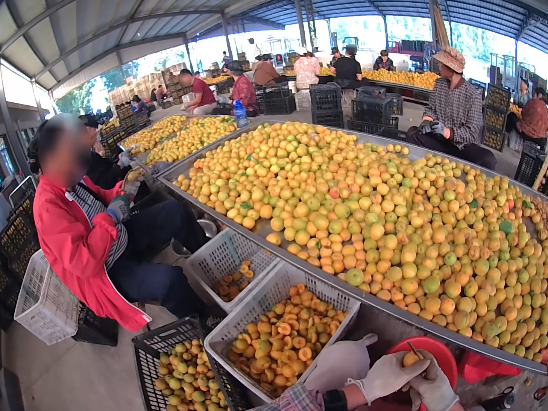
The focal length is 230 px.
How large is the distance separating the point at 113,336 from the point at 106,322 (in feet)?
0.368

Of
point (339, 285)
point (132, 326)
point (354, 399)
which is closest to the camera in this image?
point (354, 399)

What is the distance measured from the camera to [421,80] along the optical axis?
8.939ft

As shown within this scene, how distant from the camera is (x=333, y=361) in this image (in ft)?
1.362

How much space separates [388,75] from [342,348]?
4137 millimetres

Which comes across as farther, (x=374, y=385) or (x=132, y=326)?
(x=132, y=326)

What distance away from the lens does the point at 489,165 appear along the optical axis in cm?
92.3

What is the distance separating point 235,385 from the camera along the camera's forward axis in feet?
2.192

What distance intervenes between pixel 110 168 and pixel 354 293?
69.13 inches

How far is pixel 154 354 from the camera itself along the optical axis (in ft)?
2.443

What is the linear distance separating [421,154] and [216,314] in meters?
1.427

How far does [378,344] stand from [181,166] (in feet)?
5.117

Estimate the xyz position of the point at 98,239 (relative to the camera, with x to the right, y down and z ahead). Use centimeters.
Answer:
(-59.5, 10.8, 61.0)

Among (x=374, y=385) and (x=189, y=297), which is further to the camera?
(x=189, y=297)

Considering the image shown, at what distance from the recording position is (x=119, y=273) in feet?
2.250

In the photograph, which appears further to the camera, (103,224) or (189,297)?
(189,297)

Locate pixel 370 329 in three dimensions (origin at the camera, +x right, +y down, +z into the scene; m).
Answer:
(0.421, 0.545, 0.846)

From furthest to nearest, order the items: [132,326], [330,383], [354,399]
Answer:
[132,326], [330,383], [354,399]

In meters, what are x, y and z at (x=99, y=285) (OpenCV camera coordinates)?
(-0.632, 0.278, 0.618)

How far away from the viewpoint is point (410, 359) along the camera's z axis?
11.29 inches

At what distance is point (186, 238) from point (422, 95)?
13.999ft

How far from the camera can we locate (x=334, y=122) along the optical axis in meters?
2.492

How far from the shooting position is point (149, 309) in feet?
3.393
